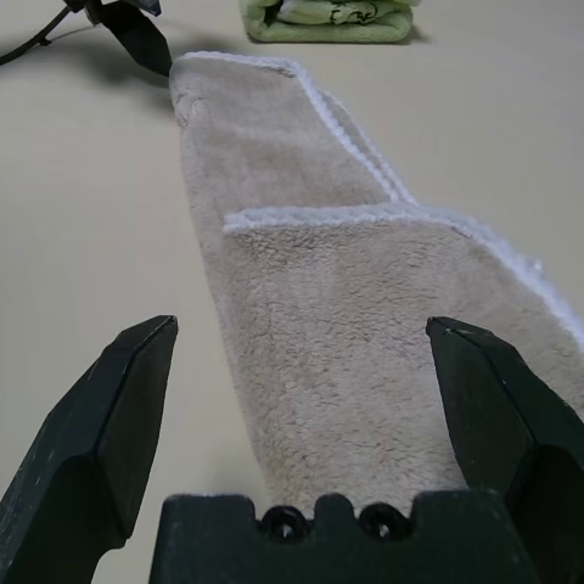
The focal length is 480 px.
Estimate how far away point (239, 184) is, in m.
0.298
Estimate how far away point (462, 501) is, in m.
0.062
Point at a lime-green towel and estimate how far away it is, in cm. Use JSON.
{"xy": [274, 21], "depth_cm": 46.2}
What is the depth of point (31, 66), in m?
0.429
